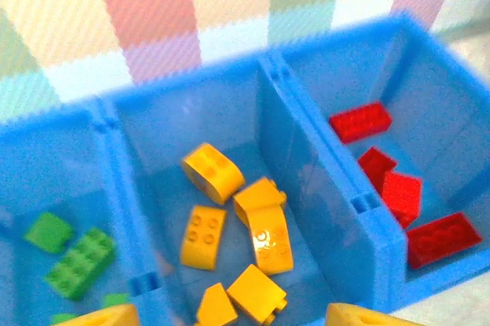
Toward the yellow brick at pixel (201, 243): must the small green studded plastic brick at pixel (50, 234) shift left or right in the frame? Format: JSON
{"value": "right"}
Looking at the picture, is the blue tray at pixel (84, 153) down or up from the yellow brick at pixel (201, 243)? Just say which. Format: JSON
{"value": "up"}
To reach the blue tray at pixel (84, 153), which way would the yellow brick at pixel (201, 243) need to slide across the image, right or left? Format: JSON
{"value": "left"}
